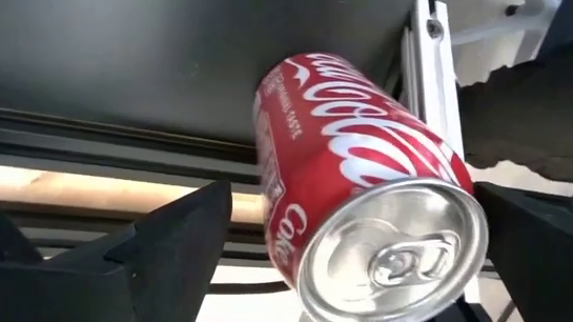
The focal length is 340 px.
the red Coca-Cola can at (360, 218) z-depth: 82 mm
